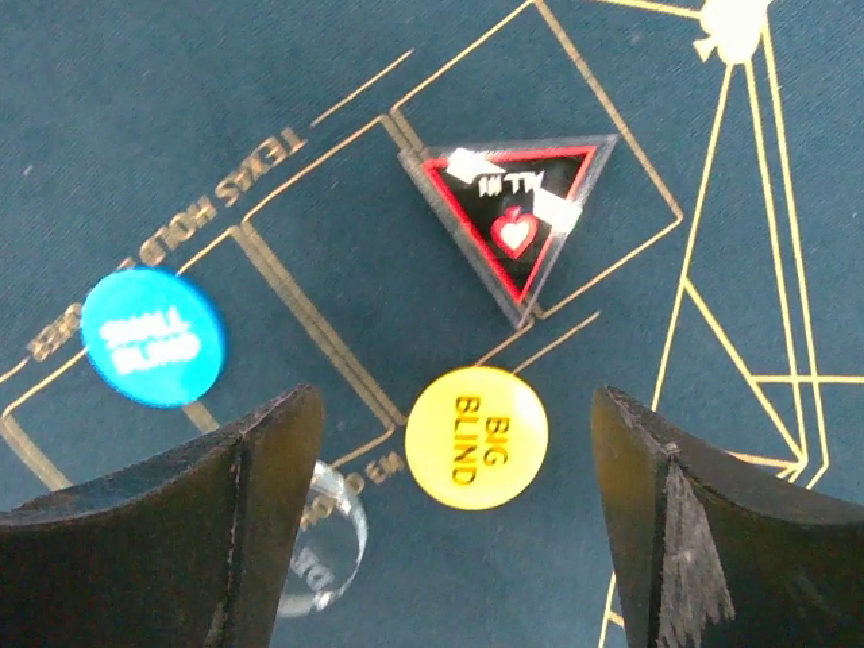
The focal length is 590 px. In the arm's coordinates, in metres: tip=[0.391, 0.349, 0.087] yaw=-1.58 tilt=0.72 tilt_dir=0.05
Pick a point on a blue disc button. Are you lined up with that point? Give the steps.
Blue disc button: pixel (150, 320)
Going straight down, the gripper lands at: (466, 353)
Gap right in the picture ≈ -0.108 m
Gap up in the picture ≈ 0.013 m
Picture right, in the arm's axes = (cos(yaw), sin(yaw)) = (cos(-1.58), sin(-1.58)) = (-0.009, -1.000)
Picture up, in the arm's axes = (-sin(yaw), cos(yaw)) = (1.000, -0.009)
Move = gap right · picture right + gap up · picture up = -0.108 · (-0.009, -1.000) + 0.013 · (1.000, -0.009) = (0.014, 0.108) m
New position = tip + move = (0.391, 0.349) + (0.014, 0.108) = (0.405, 0.457) m
Length of the move = √(0.014² + 0.108²) = 0.109 m
Lined up (within 0.02 m)? 0.109 ≥ 0.02, so no
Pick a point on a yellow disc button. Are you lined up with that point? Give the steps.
Yellow disc button: pixel (475, 442)
Going straight down, the gripper lands at: (466, 353)
Gap right in the picture ≈ 0.003 m
Gap up in the picture ≈ -0.030 m
Picture right, in the arm's axes = (cos(yaw), sin(yaw)) = (cos(-1.58), sin(-1.58)) = (-0.009, -1.000)
Picture up, in the arm's axes = (-sin(yaw), cos(yaw)) = (1.000, -0.009)
Move = gap right · picture right + gap up · picture up = 0.003 · (-0.009, -1.000) + (-0.030) · (1.000, -0.009) = (-0.030, -0.003) m
New position = tip + move = (0.391, 0.349) + (-0.030, -0.003) = (0.361, 0.346) m
Length of the move = √((-0.030)² + (-0.003)²) = 0.030 m
Lined up (within 0.02 m)? 0.030 ≥ 0.02, so no
